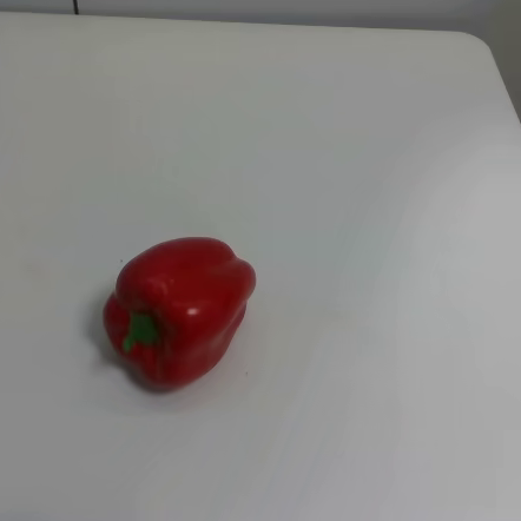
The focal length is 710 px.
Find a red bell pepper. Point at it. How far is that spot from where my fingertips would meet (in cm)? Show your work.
Where the fingertips would meet: pixel (283, 447), depth ≈ 12.0 cm
Red bell pepper: pixel (176, 308), depth ≈ 36.7 cm
Ahead = object depth - fingertip depth = 36.7 - 12.0 = 24.7 cm
Right of the fingertips ≈ -4.6 cm
Down from the fingertips ≈ -0.8 cm
Total distance = sqrt(ahead^2 + right^2 + down^2) = sqrt(24.7^2 + (-4.6)^2 + (-0.8)^2) = 25.1 cm
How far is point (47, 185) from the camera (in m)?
0.506
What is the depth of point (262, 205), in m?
0.511
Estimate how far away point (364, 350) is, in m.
0.436
